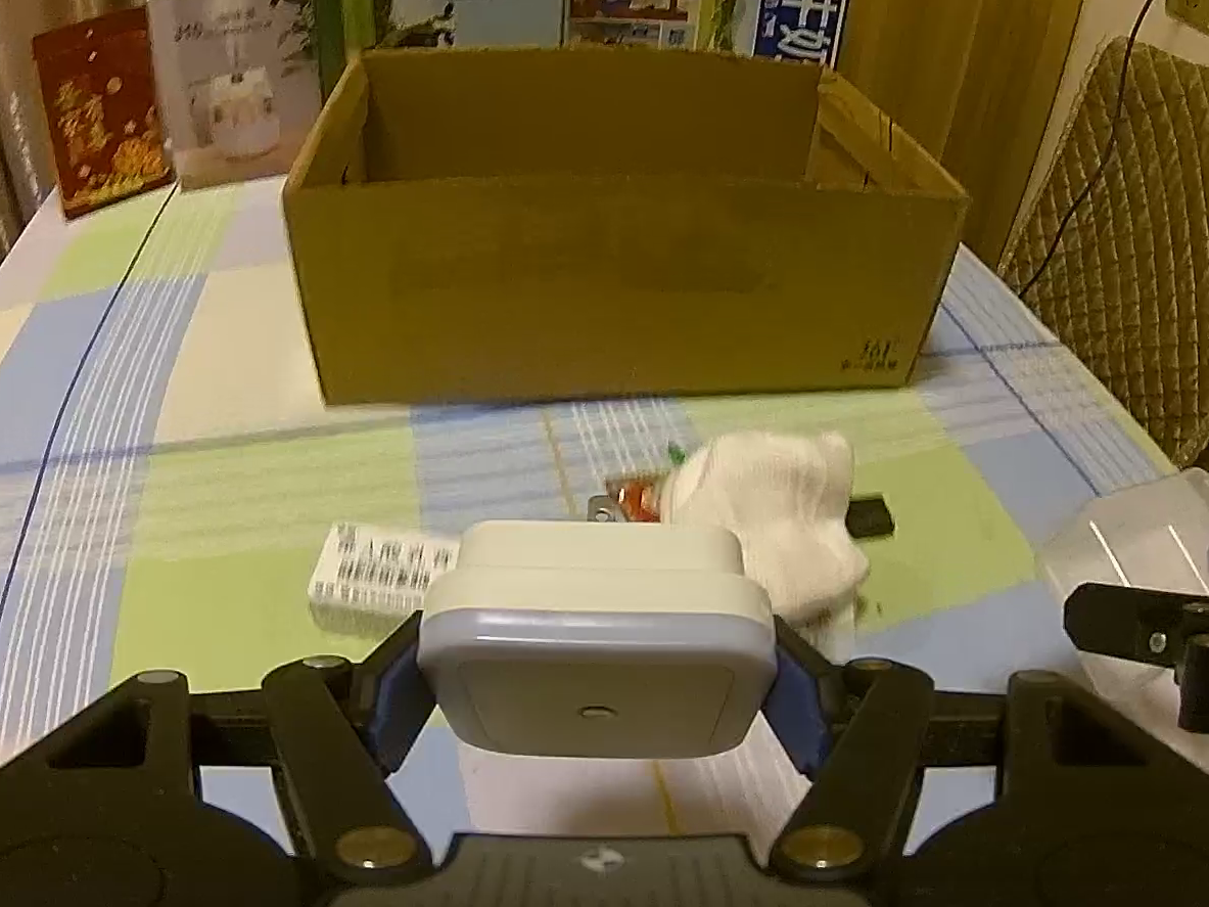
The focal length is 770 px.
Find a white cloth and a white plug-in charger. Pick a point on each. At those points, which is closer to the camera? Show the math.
White cloth: at (783, 511), depth ~ 29.2 cm
White plug-in charger: at (596, 654), depth ~ 11.5 cm
Compare the depths: 11.5 < 29.2
Answer: white plug-in charger
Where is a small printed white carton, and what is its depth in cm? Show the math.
Location: (386, 573)
Edges: (368, 639), (391, 527)
Apparent size = sqrt((391 - 368)**2 + (639 - 527)**2) = 114 px
Physical size ~ 4.6 cm
Depth = focal length * physical size / apparent size = 770 * 4.6 / 114 = 31.1 cm
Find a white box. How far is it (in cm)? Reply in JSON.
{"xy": [233, 82], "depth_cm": 50.9}
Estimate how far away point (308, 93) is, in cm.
54.1
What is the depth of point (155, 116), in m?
0.52
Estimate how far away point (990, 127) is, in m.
0.91
